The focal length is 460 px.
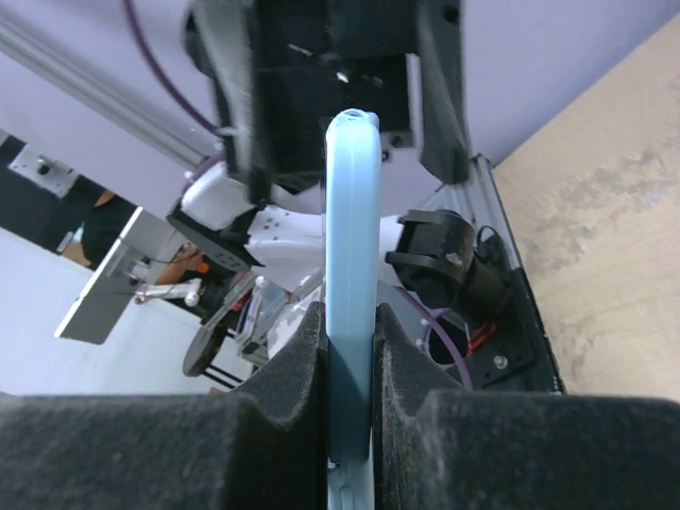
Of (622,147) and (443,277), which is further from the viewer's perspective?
(622,147)

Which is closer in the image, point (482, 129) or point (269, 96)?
point (269, 96)

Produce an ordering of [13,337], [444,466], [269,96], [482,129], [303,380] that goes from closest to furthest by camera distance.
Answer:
[444,466] < [303,380] < [269,96] < [482,129] < [13,337]

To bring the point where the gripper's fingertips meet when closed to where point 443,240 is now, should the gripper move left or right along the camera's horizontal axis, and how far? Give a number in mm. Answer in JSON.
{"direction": "right", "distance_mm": 98}

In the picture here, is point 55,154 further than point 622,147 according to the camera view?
Yes

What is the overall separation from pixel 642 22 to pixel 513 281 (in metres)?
0.372

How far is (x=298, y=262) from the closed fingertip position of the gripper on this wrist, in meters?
0.426

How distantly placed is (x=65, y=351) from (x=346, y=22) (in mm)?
2870

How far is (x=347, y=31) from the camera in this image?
0.696 feet

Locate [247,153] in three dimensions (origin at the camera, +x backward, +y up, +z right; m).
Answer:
(-0.159, 0.034, -0.032)

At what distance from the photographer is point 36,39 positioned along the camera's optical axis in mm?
665

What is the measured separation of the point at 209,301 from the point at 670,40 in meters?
1.559

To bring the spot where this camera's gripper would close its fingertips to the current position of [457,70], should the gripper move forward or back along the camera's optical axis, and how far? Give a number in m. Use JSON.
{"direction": "forward", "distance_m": 0.025}

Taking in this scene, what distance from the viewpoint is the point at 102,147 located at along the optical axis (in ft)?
3.075

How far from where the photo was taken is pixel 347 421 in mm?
104

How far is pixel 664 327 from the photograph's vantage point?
0.362 m

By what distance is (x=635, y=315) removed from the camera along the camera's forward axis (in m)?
0.388

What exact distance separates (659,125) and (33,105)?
103.1cm

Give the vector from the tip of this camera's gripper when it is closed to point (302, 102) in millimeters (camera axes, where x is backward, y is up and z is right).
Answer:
(-75, 91, -22)

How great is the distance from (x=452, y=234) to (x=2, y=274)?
285.7 centimetres

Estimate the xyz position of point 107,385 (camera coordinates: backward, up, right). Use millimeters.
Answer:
(-2606, -730, -1299)

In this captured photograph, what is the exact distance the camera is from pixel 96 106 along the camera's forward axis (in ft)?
2.274

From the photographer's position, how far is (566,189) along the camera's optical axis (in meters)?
0.537

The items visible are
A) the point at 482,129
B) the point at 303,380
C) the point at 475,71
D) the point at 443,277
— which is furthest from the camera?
the point at 482,129

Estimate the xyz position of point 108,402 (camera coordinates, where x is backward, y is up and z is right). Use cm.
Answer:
(-3.6, -1.1, -1.8)

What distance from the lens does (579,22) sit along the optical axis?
0.575 meters

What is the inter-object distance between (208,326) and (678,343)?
5.170ft
